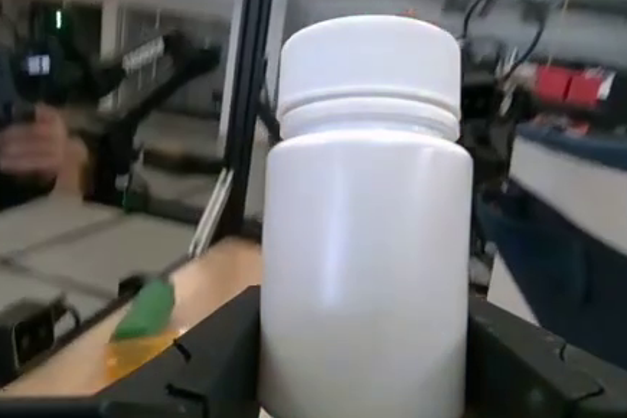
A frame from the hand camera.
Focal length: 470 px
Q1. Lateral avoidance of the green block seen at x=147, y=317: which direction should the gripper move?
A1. right

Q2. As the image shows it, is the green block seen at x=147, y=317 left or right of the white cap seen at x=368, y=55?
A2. left

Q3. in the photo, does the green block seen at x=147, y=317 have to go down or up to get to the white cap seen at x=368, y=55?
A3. up

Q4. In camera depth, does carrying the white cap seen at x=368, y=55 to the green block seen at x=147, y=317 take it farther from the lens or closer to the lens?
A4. farther

